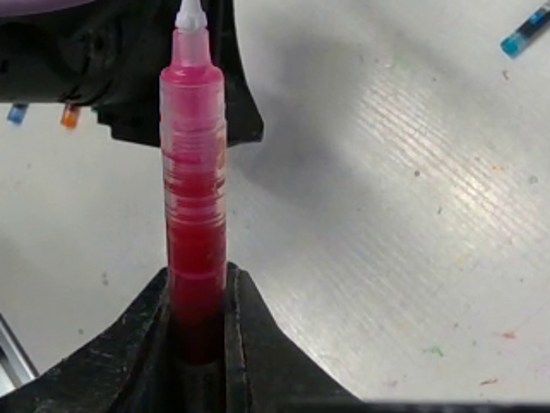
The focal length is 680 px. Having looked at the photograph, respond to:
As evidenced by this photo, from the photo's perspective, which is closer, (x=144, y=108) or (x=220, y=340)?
(x=220, y=340)

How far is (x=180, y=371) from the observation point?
0.392 ft

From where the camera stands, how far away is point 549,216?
0.376 meters

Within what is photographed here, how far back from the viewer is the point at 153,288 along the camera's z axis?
0.129 m

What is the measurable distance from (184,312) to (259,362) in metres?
0.024

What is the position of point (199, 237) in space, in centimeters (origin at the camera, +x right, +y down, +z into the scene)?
(-1.2, 0.5, 10.4)

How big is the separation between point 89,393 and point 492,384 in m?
0.328

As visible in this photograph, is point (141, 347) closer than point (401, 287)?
Yes

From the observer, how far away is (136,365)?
92 mm

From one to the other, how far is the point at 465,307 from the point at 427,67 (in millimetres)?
145

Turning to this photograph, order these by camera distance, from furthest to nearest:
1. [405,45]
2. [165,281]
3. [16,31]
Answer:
[405,45] > [16,31] > [165,281]

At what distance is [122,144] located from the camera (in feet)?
1.588

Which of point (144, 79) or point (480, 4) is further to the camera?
point (480, 4)

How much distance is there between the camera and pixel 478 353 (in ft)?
1.229

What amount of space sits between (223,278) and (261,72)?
358 mm

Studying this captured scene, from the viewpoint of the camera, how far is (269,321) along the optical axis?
0.369ft

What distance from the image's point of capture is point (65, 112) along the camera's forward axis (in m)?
0.500

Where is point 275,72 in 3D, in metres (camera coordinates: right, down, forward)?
(-0.001, -0.090, 0.452)

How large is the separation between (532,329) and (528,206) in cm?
6.7

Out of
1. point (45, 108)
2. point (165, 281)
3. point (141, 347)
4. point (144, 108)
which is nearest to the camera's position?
point (141, 347)

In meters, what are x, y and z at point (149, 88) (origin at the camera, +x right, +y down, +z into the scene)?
(-0.062, -0.058, 0.326)

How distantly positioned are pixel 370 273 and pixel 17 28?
9.58 inches

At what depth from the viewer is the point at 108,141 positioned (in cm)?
48.9
